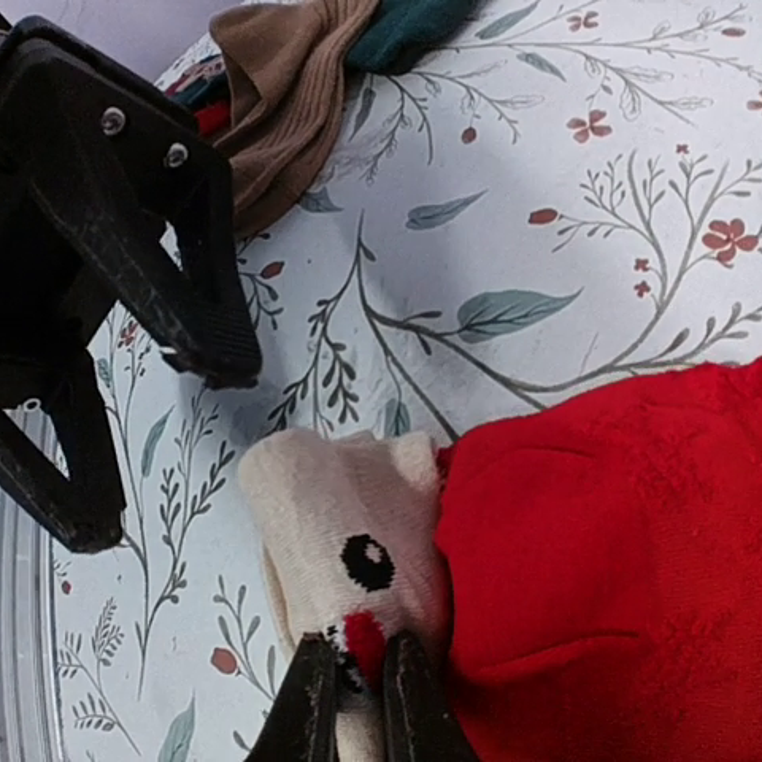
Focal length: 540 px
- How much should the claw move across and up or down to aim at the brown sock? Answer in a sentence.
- Move the gripper 3.5 centimetres to the left and 13.2 centimetres up.
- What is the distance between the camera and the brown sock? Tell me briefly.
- Approximately 22.7 centimetres.
